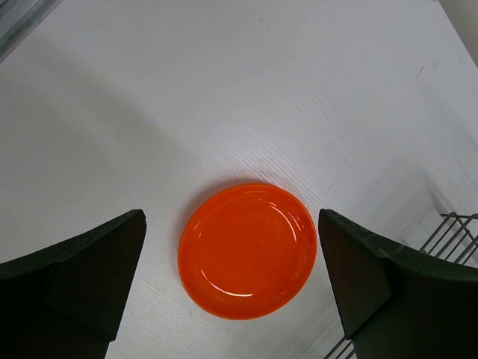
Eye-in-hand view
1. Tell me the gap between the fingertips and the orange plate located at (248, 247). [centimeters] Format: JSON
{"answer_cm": 17.6}
